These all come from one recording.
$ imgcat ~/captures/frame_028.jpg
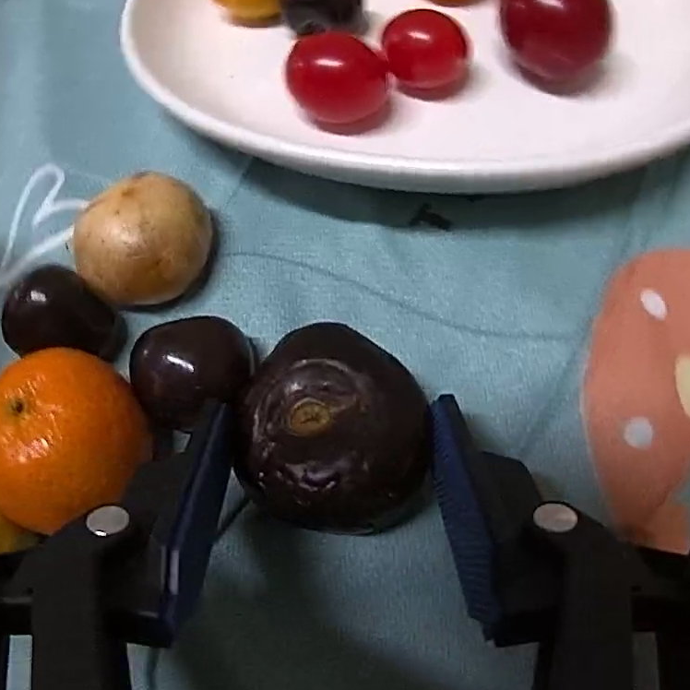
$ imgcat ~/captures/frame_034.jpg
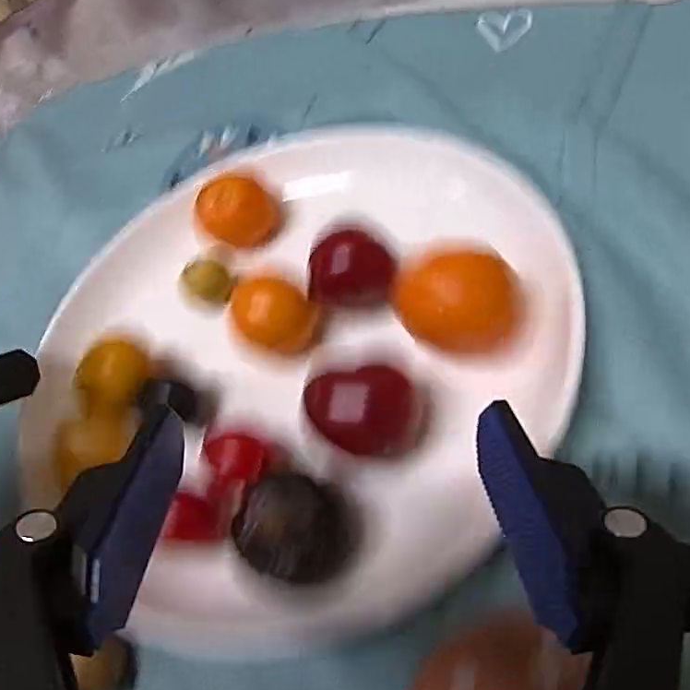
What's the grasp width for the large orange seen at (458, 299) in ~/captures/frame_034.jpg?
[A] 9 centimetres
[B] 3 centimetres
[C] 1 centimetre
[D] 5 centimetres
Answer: [D]
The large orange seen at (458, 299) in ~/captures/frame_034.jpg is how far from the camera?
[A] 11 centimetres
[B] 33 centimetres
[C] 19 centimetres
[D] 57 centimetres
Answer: [C]
